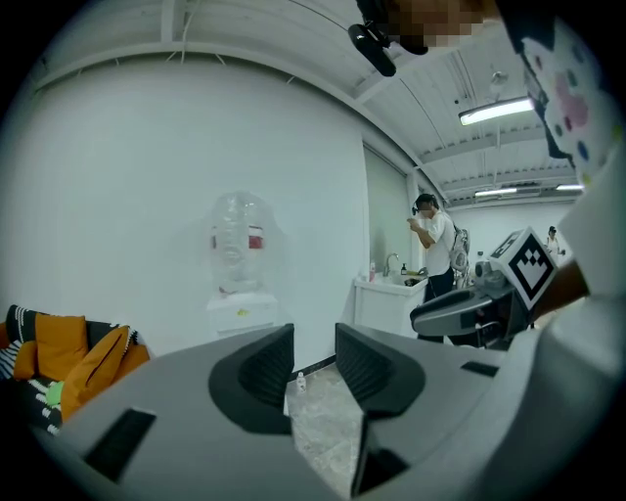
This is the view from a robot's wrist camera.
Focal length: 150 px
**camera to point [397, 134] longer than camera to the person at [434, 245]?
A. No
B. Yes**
B.

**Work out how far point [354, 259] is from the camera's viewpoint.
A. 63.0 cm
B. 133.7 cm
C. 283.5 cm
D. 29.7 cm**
B.

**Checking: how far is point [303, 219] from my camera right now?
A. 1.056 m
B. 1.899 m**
A.

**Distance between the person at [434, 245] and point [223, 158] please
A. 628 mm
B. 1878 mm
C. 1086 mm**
B.

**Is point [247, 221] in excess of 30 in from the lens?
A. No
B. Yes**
A.

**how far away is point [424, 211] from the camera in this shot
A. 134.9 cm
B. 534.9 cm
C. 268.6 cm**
A.

